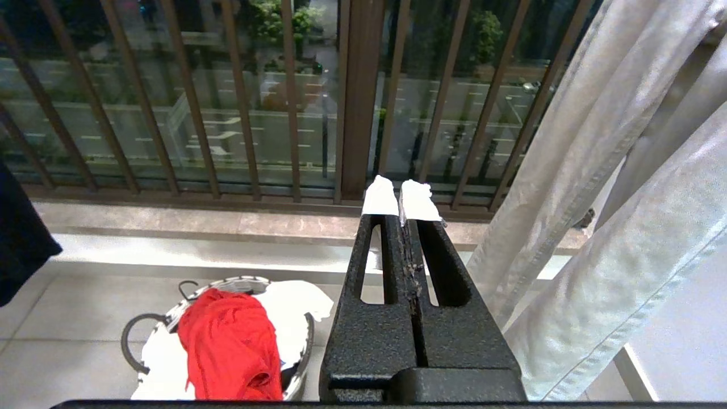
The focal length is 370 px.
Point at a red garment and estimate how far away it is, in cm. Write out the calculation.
Pixel: (225, 331)
Edges: (184, 348), (275, 342)
Apparent size = √((275 − 184)² + (348 − 342)²) = 91 px
Real size ≈ 19.9 cm
Distance = focal length × real size / apparent size = 370 × 19.9 / 91 = 80.9 cm
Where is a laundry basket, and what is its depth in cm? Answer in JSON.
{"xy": [248, 284], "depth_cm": 102.3}
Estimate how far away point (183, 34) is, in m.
0.88
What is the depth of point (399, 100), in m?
1.00
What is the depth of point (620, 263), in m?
0.35
